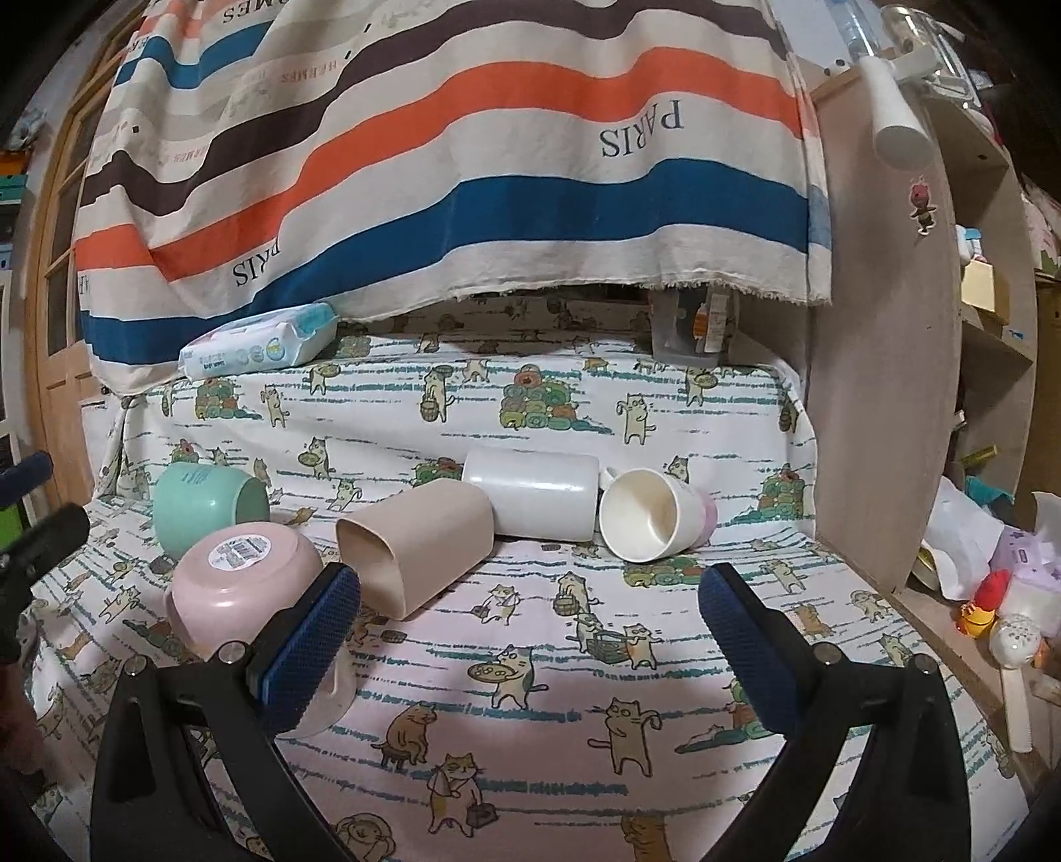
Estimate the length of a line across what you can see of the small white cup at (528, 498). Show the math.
True size ≈ 7.3 cm
Opposite edges: (525, 537), (533, 451)
Size in the image = sqrt((533 - 525)^2 + (537 - 451)^2) = 86 px
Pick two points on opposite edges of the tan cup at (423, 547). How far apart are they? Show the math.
True size ≈ 7.5 cm
Opposite edges: (397, 494), (444, 588)
Size in the image = sqrt((444 - 397)^2 + (588 - 494)^2) = 105 px
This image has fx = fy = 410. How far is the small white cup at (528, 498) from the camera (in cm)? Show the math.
Distance from the camera = focal length * true size / size in the image = 410 * 7.3 / 86 = 34.8 cm
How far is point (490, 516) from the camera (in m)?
0.313
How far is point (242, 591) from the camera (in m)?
0.129
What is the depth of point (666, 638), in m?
0.236
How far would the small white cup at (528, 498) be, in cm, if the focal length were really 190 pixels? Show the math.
Distance from the camera = focal length * true size / size in the image = 190 * 7.3 / 86 = 16.1 cm
